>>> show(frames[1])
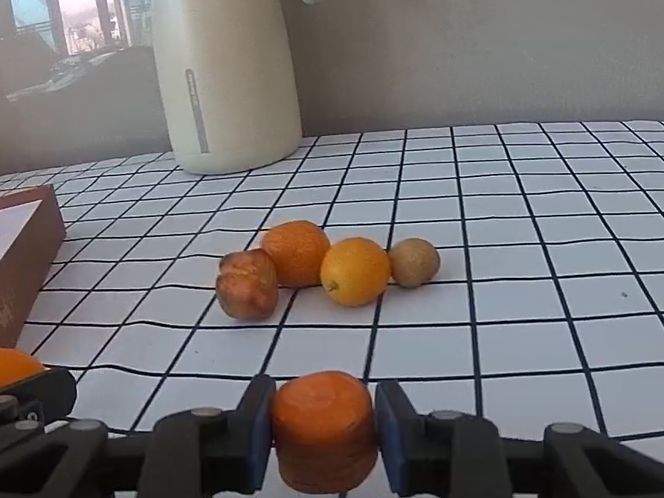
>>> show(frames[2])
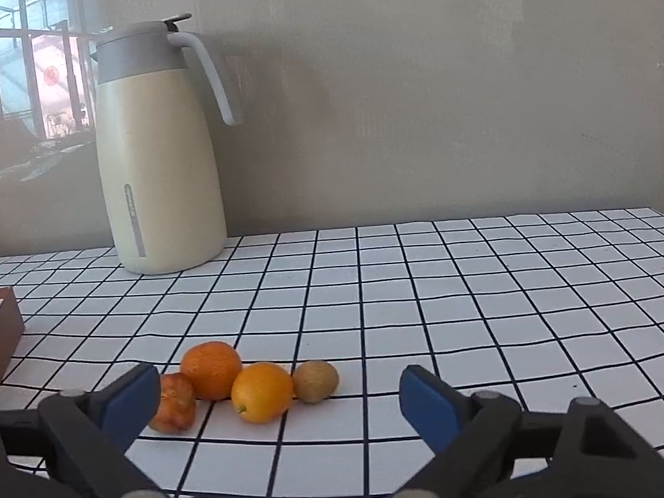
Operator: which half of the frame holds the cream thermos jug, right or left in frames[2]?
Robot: left
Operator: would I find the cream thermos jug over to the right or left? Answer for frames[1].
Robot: left
